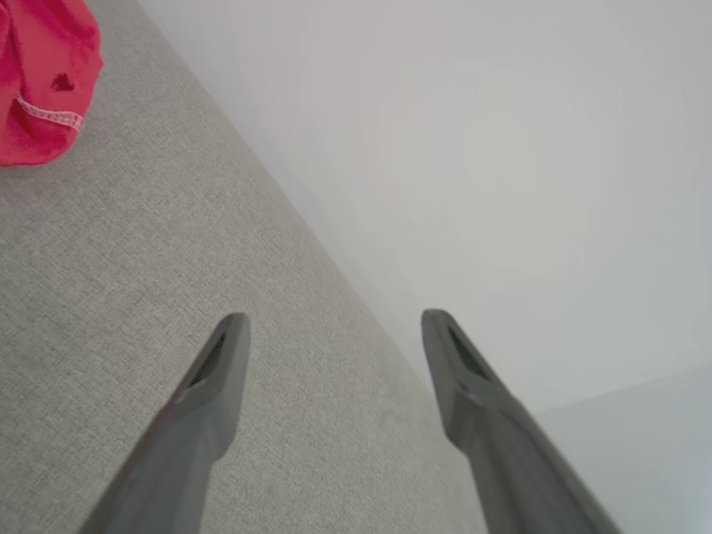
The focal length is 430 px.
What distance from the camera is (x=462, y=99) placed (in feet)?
1.695

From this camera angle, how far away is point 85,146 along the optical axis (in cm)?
22.7

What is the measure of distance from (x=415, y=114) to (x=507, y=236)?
0.728 feet

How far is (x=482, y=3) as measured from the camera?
1.498ft

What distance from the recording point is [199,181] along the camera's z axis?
29.9cm

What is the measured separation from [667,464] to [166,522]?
45.13 inches

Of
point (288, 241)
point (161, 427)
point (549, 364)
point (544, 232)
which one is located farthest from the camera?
point (549, 364)

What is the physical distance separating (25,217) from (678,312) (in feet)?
2.717

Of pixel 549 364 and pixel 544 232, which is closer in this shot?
pixel 544 232

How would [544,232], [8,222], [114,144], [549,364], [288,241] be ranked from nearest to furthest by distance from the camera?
[8,222] < [114,144] < [288,241] < [544,232] < [549,364]

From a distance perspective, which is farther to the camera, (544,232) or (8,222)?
(544,232)

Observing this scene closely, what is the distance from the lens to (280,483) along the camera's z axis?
241 millimetres

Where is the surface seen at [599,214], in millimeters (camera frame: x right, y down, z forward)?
(329, -71, 595)

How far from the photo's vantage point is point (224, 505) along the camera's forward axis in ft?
0.684

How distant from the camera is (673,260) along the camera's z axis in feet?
2.077

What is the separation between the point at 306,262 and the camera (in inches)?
14.64

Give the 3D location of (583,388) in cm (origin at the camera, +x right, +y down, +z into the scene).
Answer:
(41.2, 22.0, 80.1)

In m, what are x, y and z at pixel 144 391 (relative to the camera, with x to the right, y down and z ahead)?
(-0.097, 0.057, 0.196)

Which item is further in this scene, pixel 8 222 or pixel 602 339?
pixel 602 339

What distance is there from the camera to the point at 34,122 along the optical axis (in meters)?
0.170

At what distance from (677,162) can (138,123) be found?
0.609m

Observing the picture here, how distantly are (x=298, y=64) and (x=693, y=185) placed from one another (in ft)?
1.724

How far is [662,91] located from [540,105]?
136mm
